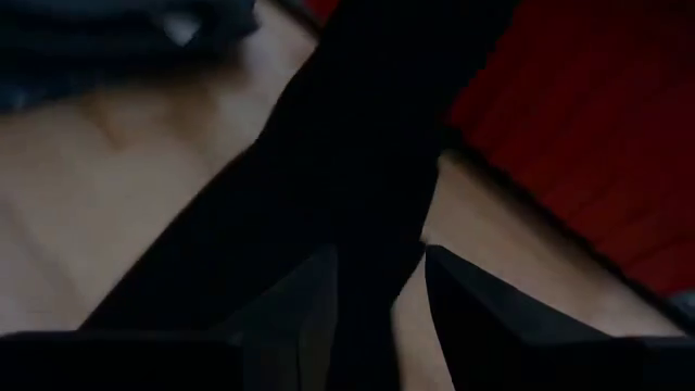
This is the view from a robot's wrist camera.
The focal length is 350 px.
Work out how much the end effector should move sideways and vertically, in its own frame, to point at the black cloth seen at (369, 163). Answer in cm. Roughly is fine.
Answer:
1 to the right and 3 down
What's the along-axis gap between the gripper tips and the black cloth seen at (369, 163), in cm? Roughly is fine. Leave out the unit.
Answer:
21
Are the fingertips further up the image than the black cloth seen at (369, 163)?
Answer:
no
